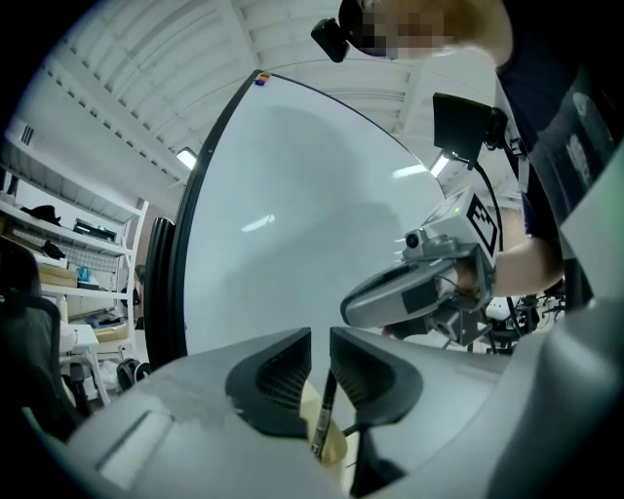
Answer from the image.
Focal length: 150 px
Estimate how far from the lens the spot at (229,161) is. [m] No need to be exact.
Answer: Estimated at 0.17 m.
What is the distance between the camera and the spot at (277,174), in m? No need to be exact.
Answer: The camera is 0.20 m from the spot at (277,174).
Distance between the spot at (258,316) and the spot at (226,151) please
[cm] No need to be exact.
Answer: That's roughly 22 cm.
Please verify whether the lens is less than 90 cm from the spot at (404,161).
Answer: Yes.
